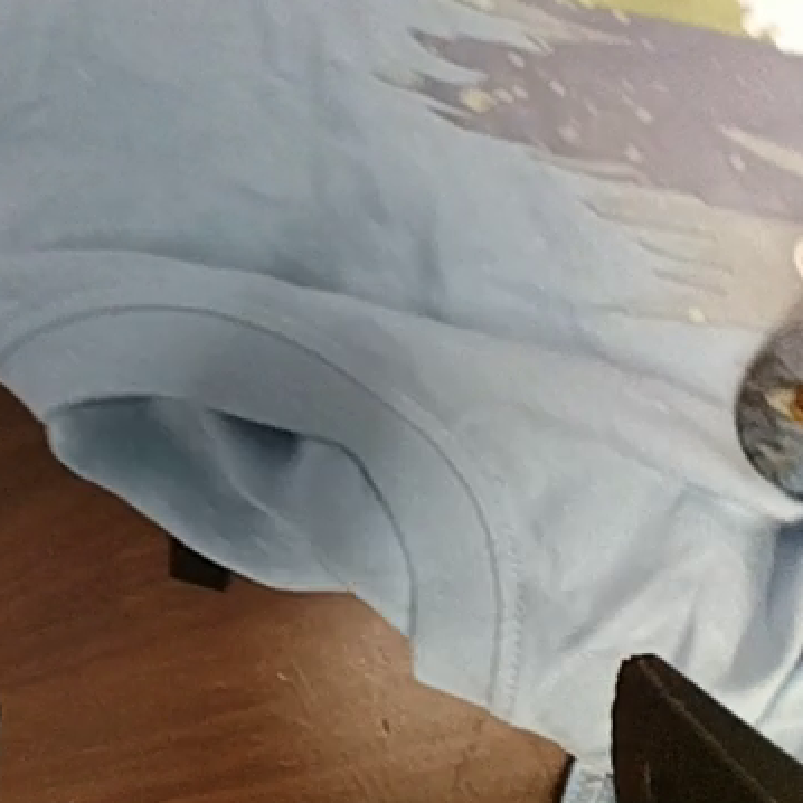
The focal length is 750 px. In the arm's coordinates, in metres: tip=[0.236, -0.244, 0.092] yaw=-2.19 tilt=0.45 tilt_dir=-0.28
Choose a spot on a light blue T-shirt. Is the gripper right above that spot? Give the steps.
Light blue T-shirt: at (376, 137)
Spot straight below the gripper: (347, 563)
Error right in the picture ≈ 0.005 m
Error up in the picture ≈ 0.093 m
Picture right, in the arm's axes = (cos(yaw), sin(yaw)) = (cos(-2.19), sin(-2.19)) = (-0.580, -0.814)
Picture up, in the arm's axes = (-sin(yaw), cos(yaw)) = (0.814, -0.580)
Move = error right × picture right + error up × picture up = 0.005 × (-0.580, -0.814) + 0.093 × (0.814, -0.580) = (0.073, -0.058) m
New position = tip + move = (0.236, -0.244) + (0.073, -0.058) = (0.309, -0.302) m
Length of the move = √(0.073² + (-0.058)²) = 0.093 m
Lined up (within 0.02 m)? 0.093 ≥ 0.02, so no
